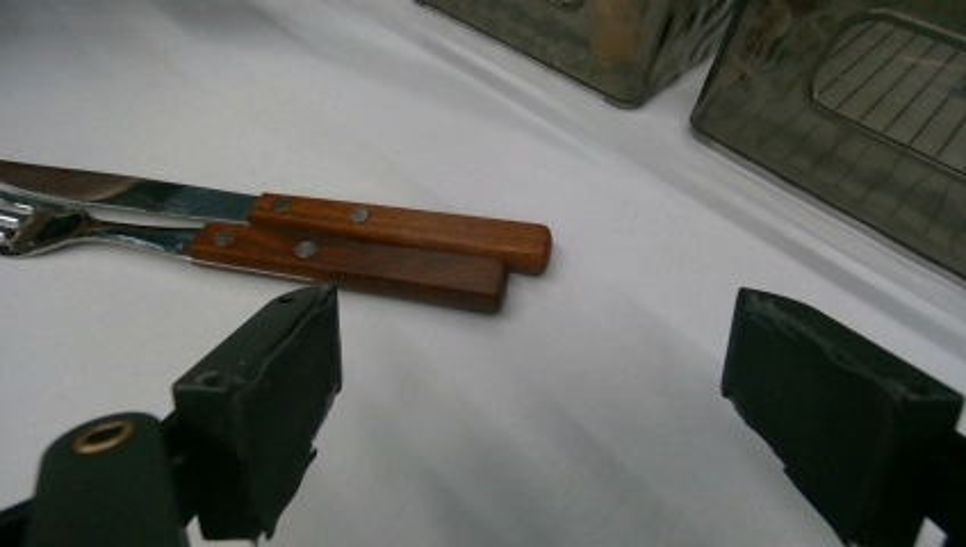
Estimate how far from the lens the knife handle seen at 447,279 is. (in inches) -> roughly 5.8 in
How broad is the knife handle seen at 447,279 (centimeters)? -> roughly 1.4 cm
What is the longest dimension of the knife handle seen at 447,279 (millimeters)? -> roughly 97 mm
